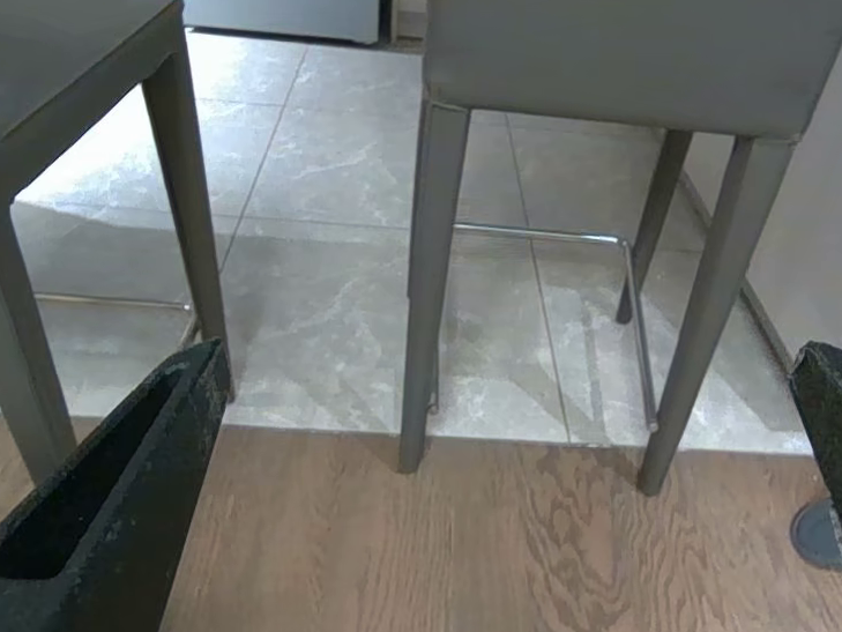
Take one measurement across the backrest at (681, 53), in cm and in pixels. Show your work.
Physical size ≈ 36.9 cm
Edges: (425, 53), (836, 53)
Size in the image = 836 - 425 = 411 px
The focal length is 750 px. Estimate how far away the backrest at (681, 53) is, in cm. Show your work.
Distance = focal length * physical size / size in the image = 750 * 36.9 / 411 = 67.3 cm
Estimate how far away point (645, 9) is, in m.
0.643
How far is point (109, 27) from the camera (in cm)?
64.4
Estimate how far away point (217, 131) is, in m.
1.793
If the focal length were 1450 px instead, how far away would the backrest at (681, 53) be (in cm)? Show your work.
Distance = focal length * physical size / size in the image = 1450 * 36.9 / 411 = 130.2 cm
